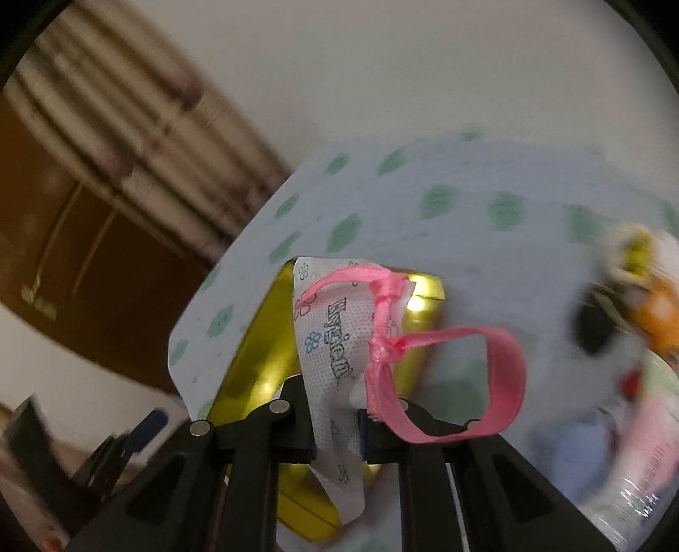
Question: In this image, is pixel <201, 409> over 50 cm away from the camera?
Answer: nope

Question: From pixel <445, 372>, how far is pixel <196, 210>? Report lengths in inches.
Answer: 29 in

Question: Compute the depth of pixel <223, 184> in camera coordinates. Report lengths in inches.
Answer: 27 in

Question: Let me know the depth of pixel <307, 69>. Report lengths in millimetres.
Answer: 416 mm

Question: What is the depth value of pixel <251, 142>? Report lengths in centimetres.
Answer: 68 cm

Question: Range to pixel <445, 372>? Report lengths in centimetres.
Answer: 20 cm

